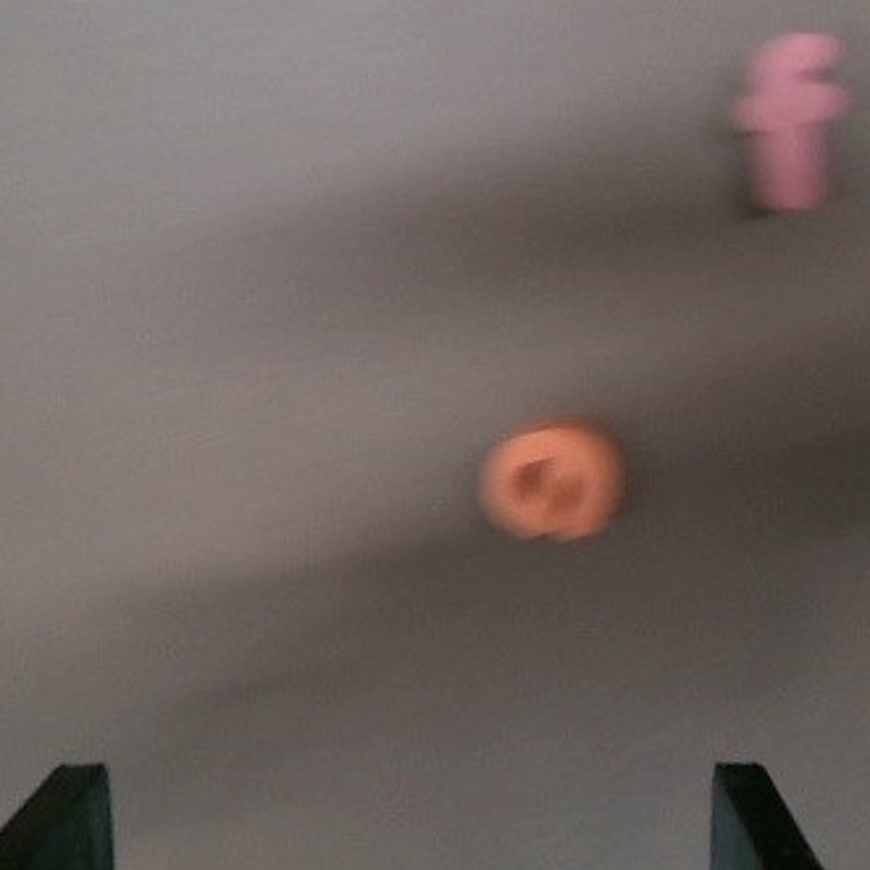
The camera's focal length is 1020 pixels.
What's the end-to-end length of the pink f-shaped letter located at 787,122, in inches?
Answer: Around 1.3 inches long.
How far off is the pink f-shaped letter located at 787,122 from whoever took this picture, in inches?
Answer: Looks like 7.7 inches.
